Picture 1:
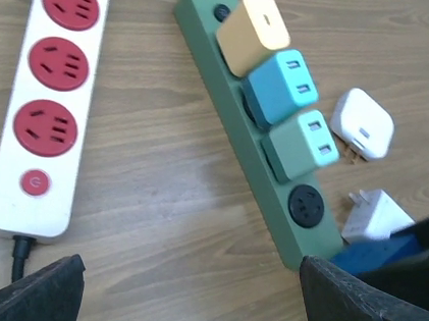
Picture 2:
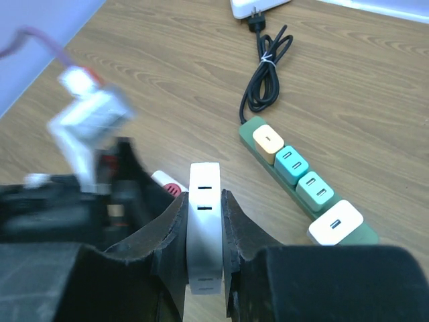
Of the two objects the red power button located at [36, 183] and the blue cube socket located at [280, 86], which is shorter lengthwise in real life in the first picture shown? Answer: red power button
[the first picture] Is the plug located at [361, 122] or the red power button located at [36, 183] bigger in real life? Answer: plug
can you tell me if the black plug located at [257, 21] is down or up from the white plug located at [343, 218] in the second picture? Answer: up
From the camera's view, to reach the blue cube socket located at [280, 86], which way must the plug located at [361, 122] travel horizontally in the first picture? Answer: left
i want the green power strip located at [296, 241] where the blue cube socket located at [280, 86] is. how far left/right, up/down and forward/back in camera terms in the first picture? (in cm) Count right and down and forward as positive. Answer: -2.0, -10.9, -4.2
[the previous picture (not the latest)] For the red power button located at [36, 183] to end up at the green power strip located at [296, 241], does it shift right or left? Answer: right
